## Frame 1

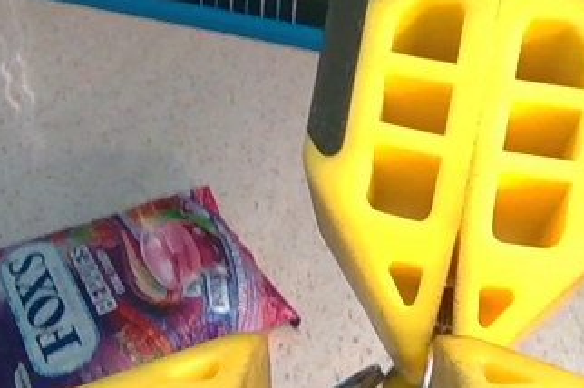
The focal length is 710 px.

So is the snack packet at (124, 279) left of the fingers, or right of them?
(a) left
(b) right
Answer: a
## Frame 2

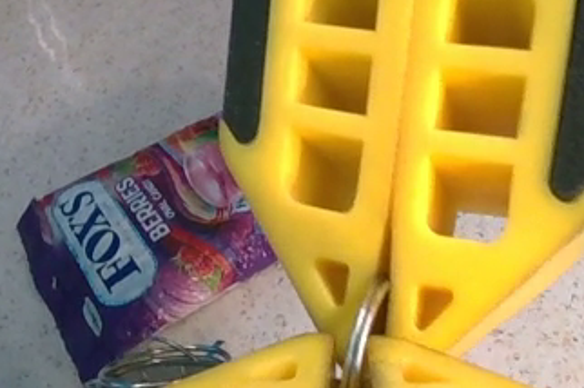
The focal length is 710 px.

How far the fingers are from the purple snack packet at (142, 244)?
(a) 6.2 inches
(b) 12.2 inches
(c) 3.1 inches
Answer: b
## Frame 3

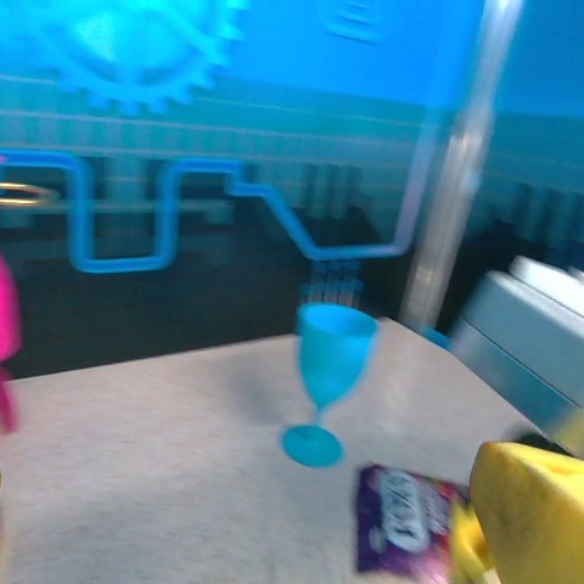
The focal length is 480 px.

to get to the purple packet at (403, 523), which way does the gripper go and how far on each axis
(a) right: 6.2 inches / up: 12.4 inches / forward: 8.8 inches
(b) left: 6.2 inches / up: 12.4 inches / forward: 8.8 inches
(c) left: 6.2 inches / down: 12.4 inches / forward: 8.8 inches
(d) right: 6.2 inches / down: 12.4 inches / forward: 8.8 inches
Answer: d
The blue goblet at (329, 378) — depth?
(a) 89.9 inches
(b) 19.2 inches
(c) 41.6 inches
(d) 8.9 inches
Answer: b
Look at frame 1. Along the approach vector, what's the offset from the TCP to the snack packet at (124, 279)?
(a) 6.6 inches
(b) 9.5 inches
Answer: b
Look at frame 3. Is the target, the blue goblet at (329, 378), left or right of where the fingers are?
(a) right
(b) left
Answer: a
